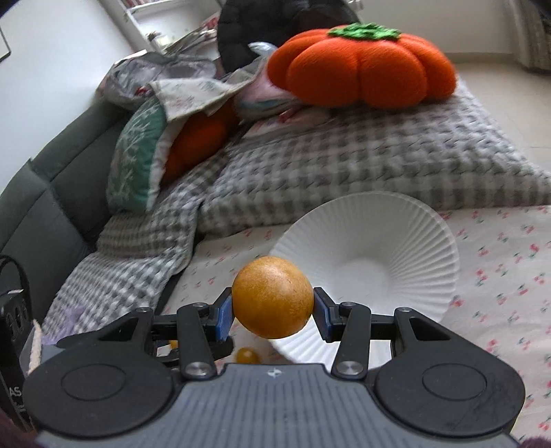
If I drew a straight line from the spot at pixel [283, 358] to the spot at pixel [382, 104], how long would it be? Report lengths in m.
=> 0.376 m
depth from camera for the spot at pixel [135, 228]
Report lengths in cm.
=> 56.7 cm
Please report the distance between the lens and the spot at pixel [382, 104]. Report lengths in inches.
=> 13.0 in
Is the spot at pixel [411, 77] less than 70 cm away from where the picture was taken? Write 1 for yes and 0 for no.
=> 1
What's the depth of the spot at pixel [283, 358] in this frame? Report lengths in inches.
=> 10.1 in
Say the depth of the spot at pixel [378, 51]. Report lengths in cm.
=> 28.8 cm
